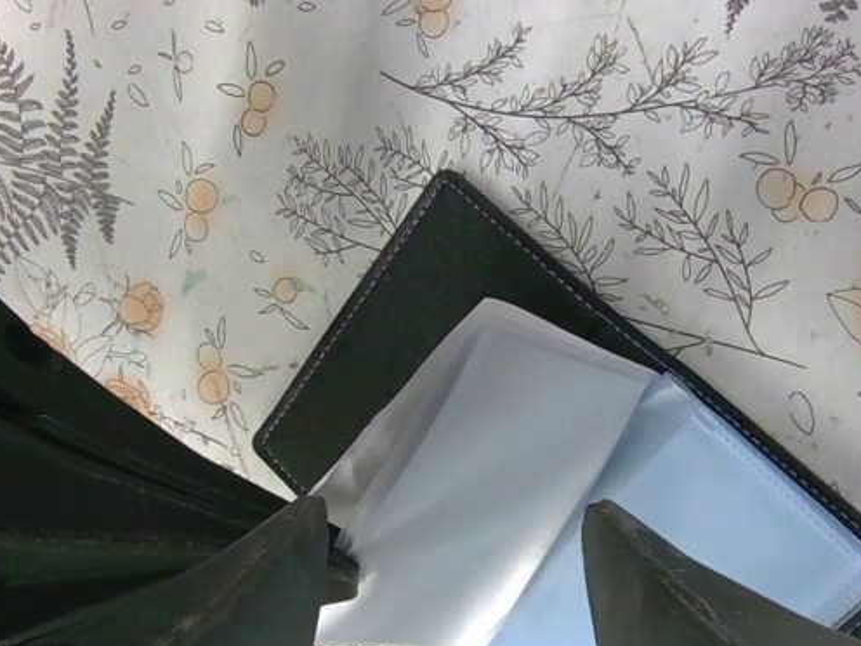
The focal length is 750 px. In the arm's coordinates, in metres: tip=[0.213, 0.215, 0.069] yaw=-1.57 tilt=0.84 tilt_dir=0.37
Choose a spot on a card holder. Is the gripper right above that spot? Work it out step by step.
Card holder: at (462, 259)
Where the gripper would land: (491, 495)
Offset right in the picture ≈ -0.020 m
Offset up in the picture ≈ 0.056 m
Picture right, in the arm's axes = (cos(yaw), sin(yaw)) = (cos(-1.57), sin(-1.57)) = (0.001, -1.000)
Picture up, in the arm's axes = (-sin(yaw), cos(yaw)) = (1.000, 0.001)
Move = offset right × picture right + offset up × picture up = -0.020 × (0.001, -1.000) + 0.056 × (1.000, 0.001) = (0.056, 0.020) m
Goal = tip + move = (0.213, 0.215) + (0.056, 0.020) = (0.269, 0.235) m
Distance to move = √(0.056² + 0.020²) = 0.059 m
Lined up (within 0.02 m)? 0.059 ≥ 0.02, so no
